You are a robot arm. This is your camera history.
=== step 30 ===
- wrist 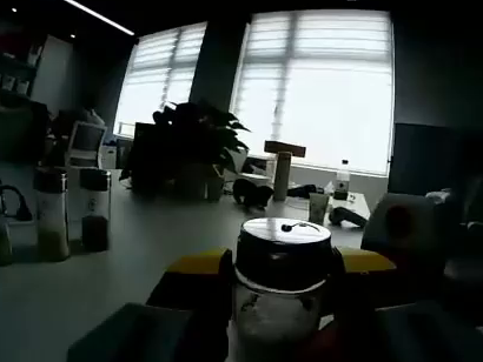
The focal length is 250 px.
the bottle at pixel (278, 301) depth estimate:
9 cm.
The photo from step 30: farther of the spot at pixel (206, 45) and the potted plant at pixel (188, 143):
The spot at pixel (206, 45).
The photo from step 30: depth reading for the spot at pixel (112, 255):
34 cm.
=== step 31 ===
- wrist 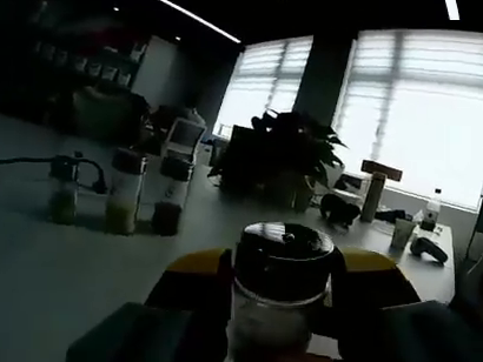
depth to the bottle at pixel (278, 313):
9 cm.
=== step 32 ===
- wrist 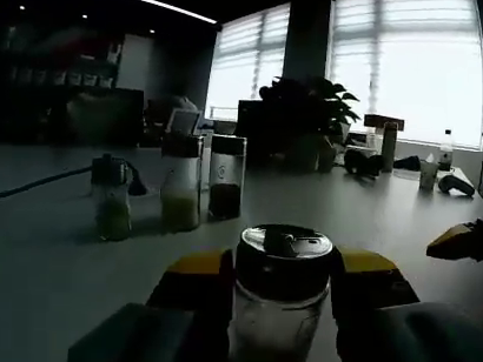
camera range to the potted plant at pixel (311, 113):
85 cm.
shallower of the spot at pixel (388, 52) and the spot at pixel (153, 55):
The spot at pixel (388, 52).
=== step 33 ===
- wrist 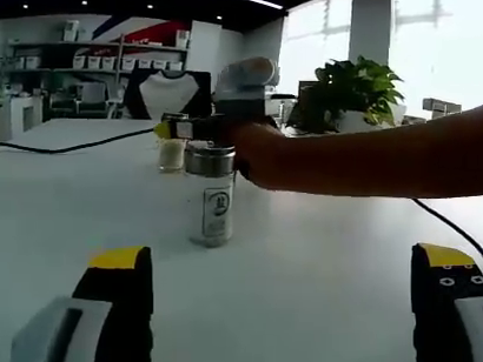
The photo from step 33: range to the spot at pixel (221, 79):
28 cm.
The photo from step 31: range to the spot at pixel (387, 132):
208 cm.
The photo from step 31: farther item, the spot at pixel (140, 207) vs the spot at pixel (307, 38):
The spot at pixel (307, 38).
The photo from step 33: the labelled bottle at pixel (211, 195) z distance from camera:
20 cm.
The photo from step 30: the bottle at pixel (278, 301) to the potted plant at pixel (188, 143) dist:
86 cm.
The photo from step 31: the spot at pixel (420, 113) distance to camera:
180 cm.
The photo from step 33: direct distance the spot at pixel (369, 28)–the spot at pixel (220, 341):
320 cm.
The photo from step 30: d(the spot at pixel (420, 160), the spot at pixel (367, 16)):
166 cm.
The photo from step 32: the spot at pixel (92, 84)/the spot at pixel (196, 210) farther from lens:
The spot at pixel (92, 84).
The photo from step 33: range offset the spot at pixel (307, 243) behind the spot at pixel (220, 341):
11 cm.
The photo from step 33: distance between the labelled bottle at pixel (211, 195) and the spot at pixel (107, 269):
12 cm.
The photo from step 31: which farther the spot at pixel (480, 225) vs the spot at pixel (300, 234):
The spot at pixel (480, 225).
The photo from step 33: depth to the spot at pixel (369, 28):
223 cm.
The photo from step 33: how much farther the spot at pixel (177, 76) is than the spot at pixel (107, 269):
109 cm.
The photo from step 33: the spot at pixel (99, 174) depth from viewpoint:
35 cm.
